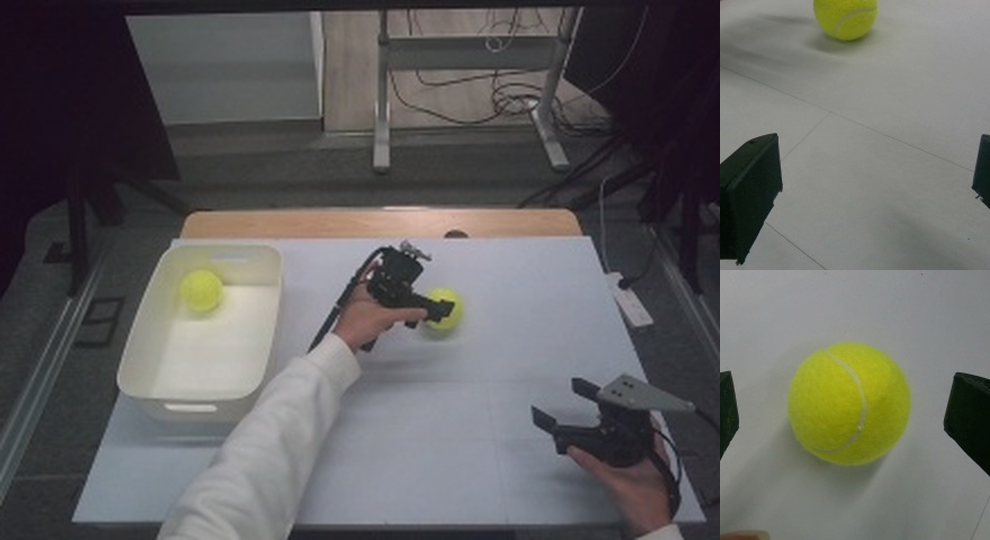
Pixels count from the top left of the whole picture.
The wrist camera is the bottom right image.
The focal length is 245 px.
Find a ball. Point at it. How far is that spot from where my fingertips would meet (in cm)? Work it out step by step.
Where the fingertips would meet: at (836, 394), depth ≈ 10.8 cm
Ball: at (848, 403), depth ≈ 10.5 cm
Forward = object depth - fingertip depth = 10.5 - 10.8 = -0.3 cm
Right of the fingertips ≈ 0.5 cm
Down from the fingertips ≈ 0.4 cm
Total distance = sqrt(forward^2 + right^2 + down^2) = sqrt((-0.3)^2 + 0.5^2 + 0.4^2) = 0.7 cm
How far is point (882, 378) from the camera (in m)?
0.11
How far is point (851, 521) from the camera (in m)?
0.14
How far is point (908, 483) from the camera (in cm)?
15.8
